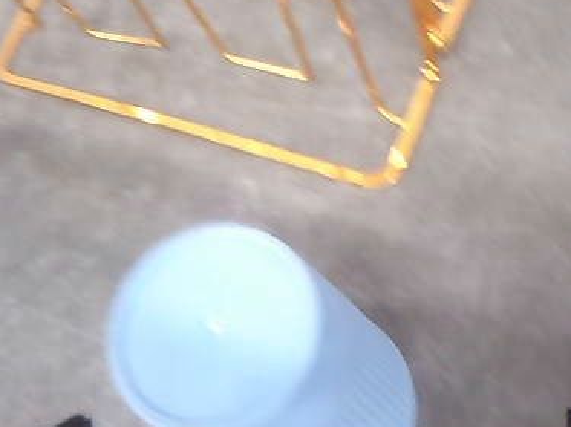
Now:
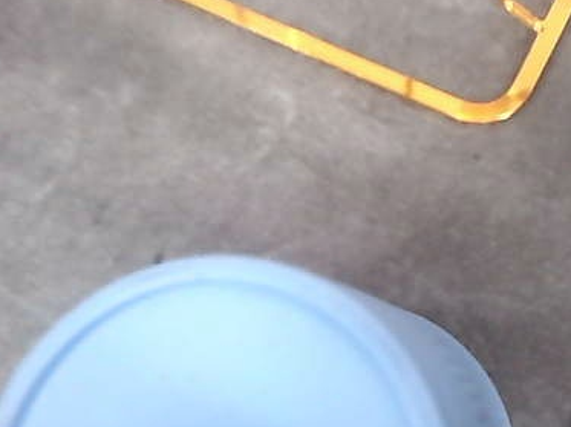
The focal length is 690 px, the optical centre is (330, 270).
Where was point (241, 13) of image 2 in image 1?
[217, 134]
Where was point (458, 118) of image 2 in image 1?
[362, 185]
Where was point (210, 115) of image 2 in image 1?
[201, 200]
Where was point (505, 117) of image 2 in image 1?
[391, 181]
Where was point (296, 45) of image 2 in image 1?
[255, 150]
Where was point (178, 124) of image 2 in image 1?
[181, 208]
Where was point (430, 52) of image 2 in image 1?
[340, 147]
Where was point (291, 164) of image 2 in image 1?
[257, 224]
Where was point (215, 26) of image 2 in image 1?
[200, 144]
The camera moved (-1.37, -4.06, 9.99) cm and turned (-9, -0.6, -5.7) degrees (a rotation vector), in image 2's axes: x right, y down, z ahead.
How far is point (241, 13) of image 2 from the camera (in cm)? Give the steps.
Same point in image 1: (217, 134)
Lens distortion: small
Without the rotation = (217, 134) rotated by (9, 0.6, 5.7) degrees = (240, 6)
Disparity in y = 6 - 13 = -7 px, too small to triangulate
Depth ≈ 21.6 cm
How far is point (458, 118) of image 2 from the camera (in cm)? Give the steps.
Same point in image 1: (362, 185)
Lens distortion: small
Without the rotation = (362, 185) rotated by (9, 0.6, 5.7) degrees = (384, 76)
Disparity in x = 384 - 458 = -74 px
Pixels from centre = 384 - 330 = 54 px
Depth = (focal length × move right - pixels from centre × move ahead) / disparity = (690 × (-1.37) - 54 × 9.99) / (-74) = (-945.3 - 539.46) / (-74) = -1484.76 / (-74) = 20.1 cm
